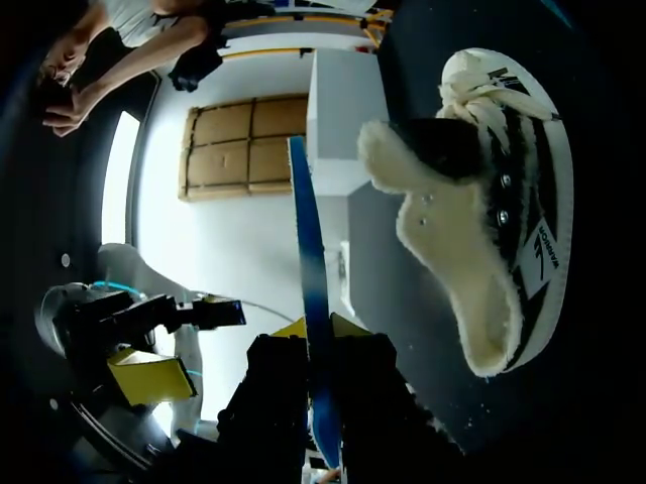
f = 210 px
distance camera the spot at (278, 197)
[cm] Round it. 154 centimeters
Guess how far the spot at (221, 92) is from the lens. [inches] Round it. 56 inches
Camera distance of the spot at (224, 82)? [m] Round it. 1.43 meters
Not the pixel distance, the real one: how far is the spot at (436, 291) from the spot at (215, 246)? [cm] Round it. 161 centimeters
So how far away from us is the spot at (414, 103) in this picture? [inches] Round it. 10 inches
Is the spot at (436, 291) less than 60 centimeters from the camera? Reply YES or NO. YES
